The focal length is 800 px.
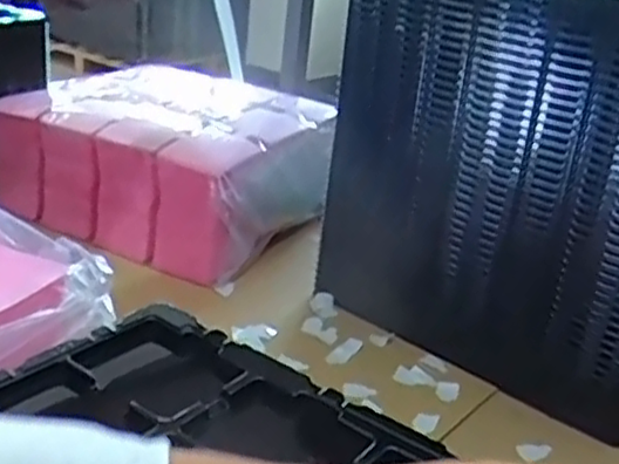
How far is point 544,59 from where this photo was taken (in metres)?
0.609

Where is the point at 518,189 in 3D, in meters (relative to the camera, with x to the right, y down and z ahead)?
(0.167, -0.034, 0.639)

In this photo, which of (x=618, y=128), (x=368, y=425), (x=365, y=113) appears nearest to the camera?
(x=368, y=425)

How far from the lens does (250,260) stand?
33.97 inches

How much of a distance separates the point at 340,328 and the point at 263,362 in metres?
0.208

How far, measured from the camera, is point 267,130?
3.223 feet

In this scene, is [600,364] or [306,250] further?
[306,250]

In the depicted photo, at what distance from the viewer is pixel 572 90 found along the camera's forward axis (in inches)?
23.76

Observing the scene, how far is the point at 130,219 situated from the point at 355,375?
0.312 meters

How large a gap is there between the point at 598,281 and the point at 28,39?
72.8 cm

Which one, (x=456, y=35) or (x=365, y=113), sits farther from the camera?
(x=365, y=113)

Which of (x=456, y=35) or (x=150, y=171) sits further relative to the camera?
(x=150, y=171)

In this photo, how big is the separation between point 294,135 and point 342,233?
7.44 inches

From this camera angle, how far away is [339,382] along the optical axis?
680mm

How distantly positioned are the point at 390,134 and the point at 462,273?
0.453 feet

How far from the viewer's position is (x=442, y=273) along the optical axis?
2.295 ft

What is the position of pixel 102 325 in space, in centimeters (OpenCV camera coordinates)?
(-15.2, 6.8, 58.4)

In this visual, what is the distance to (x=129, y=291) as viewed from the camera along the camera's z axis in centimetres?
81.6

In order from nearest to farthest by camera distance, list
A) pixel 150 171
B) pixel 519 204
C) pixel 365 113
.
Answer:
pixel 519 204
pixel 365 113
pixel 150 171

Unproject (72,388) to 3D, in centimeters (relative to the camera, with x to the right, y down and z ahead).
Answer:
(-15.7, 10.3, 52.8)

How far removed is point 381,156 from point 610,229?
210 millimetres

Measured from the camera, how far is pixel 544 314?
64.5 cm

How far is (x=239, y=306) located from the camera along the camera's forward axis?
0.794 metres
